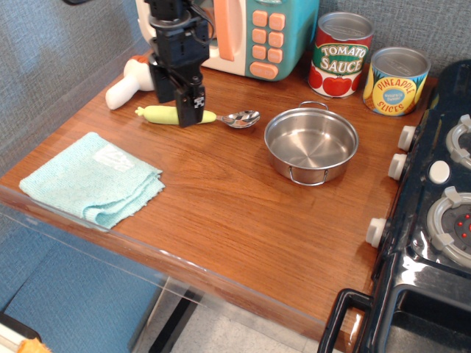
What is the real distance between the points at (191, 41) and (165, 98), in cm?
9.5
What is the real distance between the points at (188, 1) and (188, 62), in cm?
6.1
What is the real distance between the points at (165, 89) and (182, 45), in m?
0.08
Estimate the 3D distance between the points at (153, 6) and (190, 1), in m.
0.03
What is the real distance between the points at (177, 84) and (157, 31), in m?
0.06
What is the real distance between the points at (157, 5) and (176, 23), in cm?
2.4
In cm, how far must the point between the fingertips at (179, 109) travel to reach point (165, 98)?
2.7
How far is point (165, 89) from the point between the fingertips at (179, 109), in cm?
3.0
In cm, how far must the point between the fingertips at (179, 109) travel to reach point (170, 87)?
3.0
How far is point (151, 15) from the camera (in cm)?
41.8
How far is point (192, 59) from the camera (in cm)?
45.1
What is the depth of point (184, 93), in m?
0.44
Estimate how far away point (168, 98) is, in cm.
51.6
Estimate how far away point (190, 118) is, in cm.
47.3
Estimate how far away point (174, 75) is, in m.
0.47
